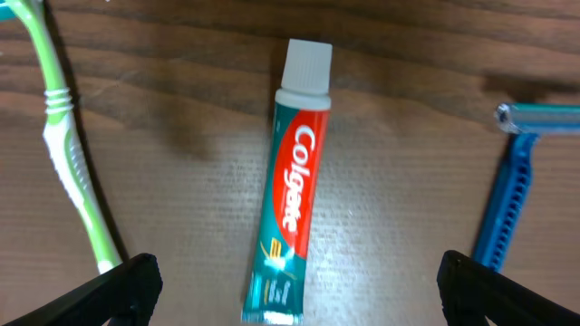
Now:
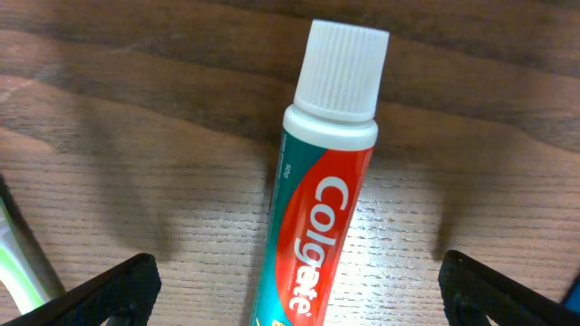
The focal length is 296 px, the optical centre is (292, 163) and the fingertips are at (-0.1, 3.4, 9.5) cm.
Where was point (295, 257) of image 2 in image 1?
[285, 184]
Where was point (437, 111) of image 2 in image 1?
[372, 93]
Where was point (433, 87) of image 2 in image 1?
[368, 78]
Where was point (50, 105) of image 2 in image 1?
[127, 97]
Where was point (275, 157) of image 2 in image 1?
[270, 125]
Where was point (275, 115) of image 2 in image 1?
[270, 98]
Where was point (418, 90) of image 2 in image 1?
[359, 80]
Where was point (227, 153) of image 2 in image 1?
[240, 125]
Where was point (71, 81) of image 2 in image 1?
[141, 80]
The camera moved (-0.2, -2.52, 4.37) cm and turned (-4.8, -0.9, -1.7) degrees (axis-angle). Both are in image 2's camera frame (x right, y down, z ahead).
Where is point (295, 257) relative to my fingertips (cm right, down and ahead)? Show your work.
Match in image 1: (285, 184)
Lens distortion: small
Without the rotation = (285, 184) rotated by (4.8, 0.9, 1.7) degrees = (289, 159)
Disparity in y = 159 - 257 = -98 px
Pixels from centre = 159 - 163 = -4 px
Depth = (focal length · move down - pixels from centre · move ahead) / disparity = (296 · (-2.52) - (-4) · 4.37) / (-98) = (-745.92 - (-17.48)) / (-98) = -728.44 / (-98) = 7.4 cm
Right of the camera = (x - centre x) · depth / focal length = (295 - 292) · 7.4 / 296 = 0.1 cm
Down from the camera = (y - centre y) · depth / focal length = (257 - 163) · 7.4 / 296 = 2.4 cm
From the fingertips = (right, down, depth) - fingertips = (0.1, 2.4, 7.4) - (-0.1, 3.4, 9.5) = (0.2, -1.0, -2.1) cm
Between the fingers? no
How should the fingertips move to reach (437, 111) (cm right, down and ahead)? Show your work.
Match in image 1: (372, 93)
Lens distortion: small
Without the rotation = (372, 93) rotated by (4.8, 0.9, 1.7) degrees = (381, 68)
Disparity in x = 381 - 437 = -56 px
Pixels from centre = 381 - 292 = 89 px
Depth = (focal length · move right - pixels from centre · move ahead) / disparity = (296 · (-0.2) - 89 · 4.37) / (-56) = (-59.2 - 388.93) / (-56) = -448.13 / (-56) = 8.0 cm
Right of the camera = (x - centre x) · depth / focal length = (437 - 292) · 8.0 / 296 = 3.9 cm
Down from the camera = (y - centre y) · depth / focal length = (111 - 163) · 8.0 / 296 = -1.4 cm
From the fingertips = (right, down, depth) - fingertips = (3.9, -1.4, 8.0) - (-0.1, 3.4, 9.5) = (4.0, -4.8, -1.5) cm
Between the fingers? no
